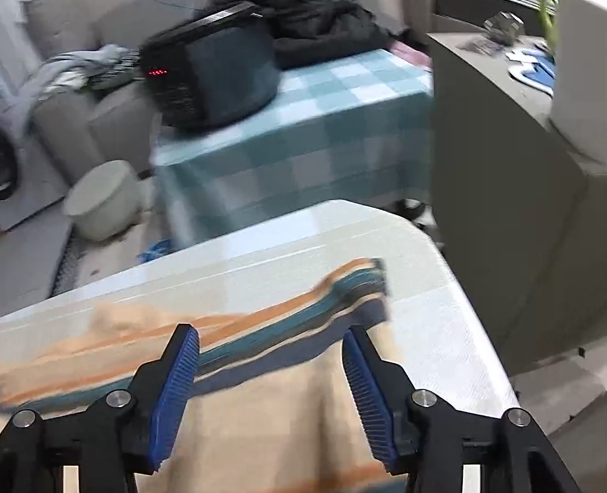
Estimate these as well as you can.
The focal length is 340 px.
[request] Depth of the black appliance @ (216, 75) from the viewer, in cm? Answer in JSON.
[reply] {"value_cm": 54.9}
[request] So how much further back is the spot at pixel (73, 233) than the checked table @ (309, 136), then, in cm? Answer in JSON.
[reply] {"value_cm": 55.6}
[request] Please compare the spot at pixel (140, 212) and the spot at pixel (408, 207) and say which is nearer to the camera. Answer in JSON.
[reply] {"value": "spot at pixel (408, 207)"}
[request] How much more remote from the camera is the spot at pixel (468, 483) than the spot at pixel (412, 451), in cm? Answer in JSON.
[reply] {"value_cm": 5.7}
[request] More than 40cm between the camera and the spot at pixel (342, 311)? Answer in JSON.
[reply] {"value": false}
[request] Give the depth of the spot at pixel (251, 11) relative to the camera. Report lengths in cm. Answer in JSON.
[reply] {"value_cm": 51.7}
